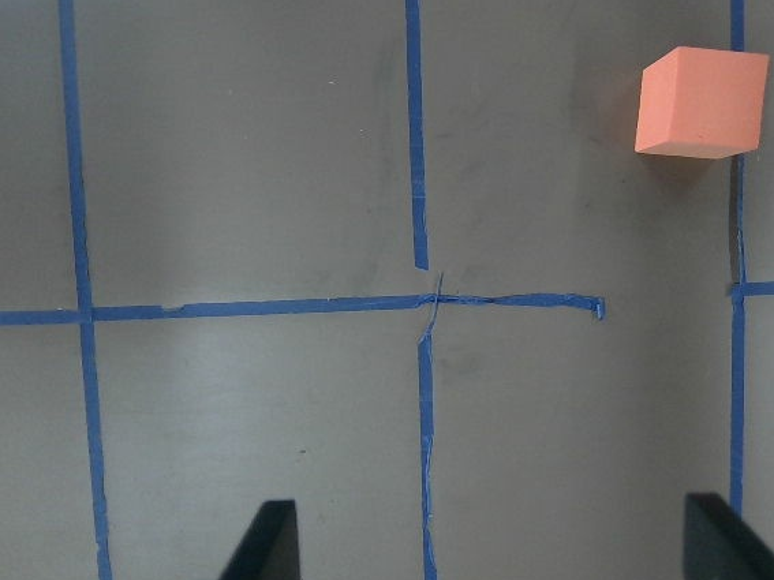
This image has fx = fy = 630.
Operator: In the image from the wrist camera, what shift lines the gripper up on the orange block?
Robot: Shift 15.0 cm right and 15.0 cm up.
Operator: How far to go forward till I'm level with the orange block?
Robot: Approximately 25.5 cm.
